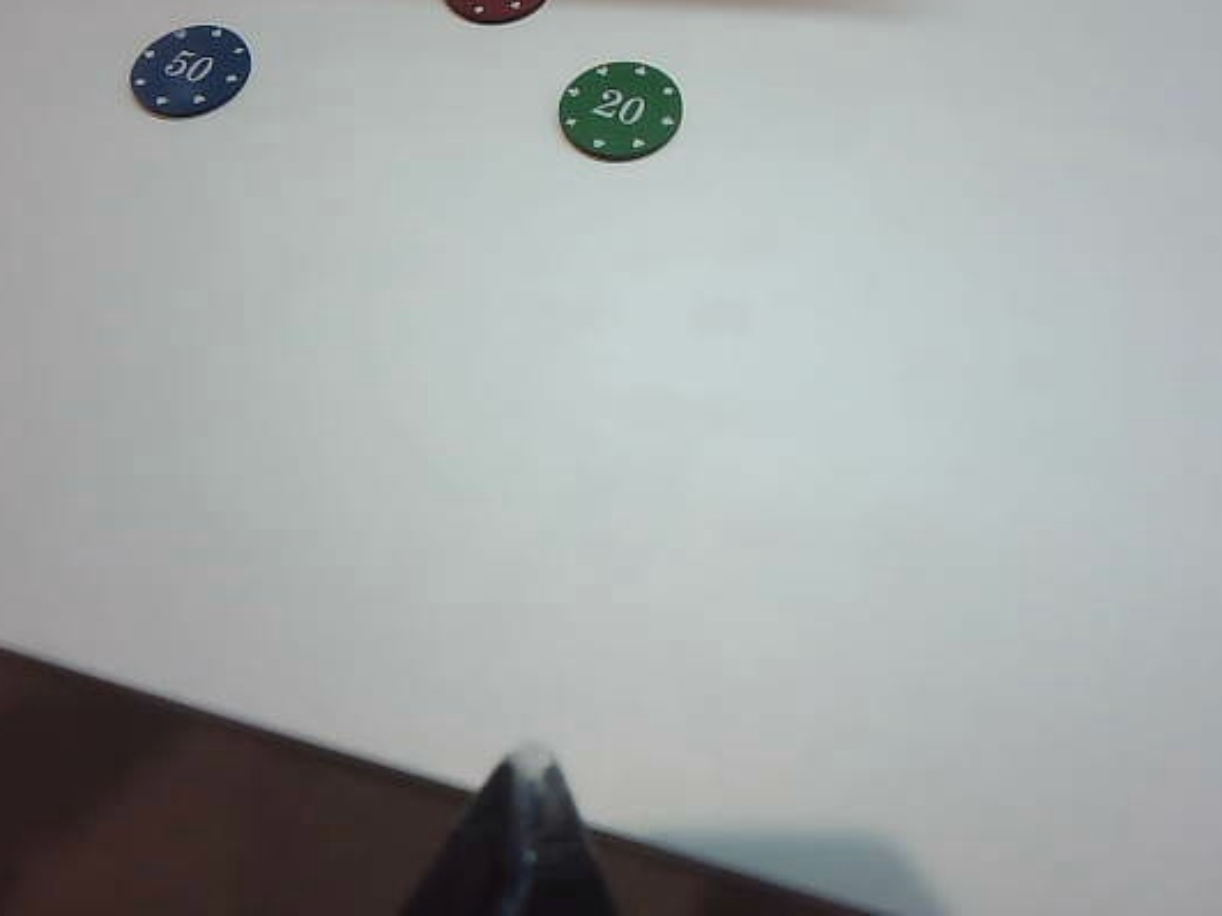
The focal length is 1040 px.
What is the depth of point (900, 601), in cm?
24.8
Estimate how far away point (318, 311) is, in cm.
29.7
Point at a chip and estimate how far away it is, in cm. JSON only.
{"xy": [189, 70], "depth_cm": 34.4}
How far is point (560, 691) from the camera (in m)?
0.242
